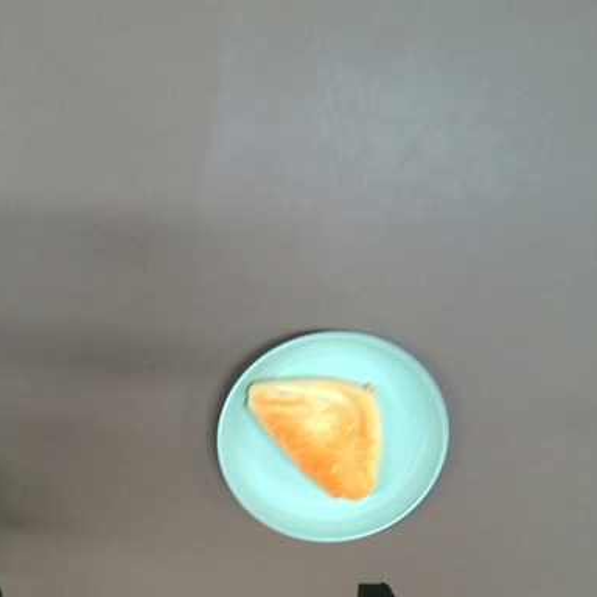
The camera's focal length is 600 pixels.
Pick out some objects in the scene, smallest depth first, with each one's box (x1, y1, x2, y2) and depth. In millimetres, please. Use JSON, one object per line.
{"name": "toasted bread slice", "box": [247, 378, 382, 501], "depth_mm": 503}
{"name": "light green plate", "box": [218, 331, 449, 543], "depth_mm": 555}

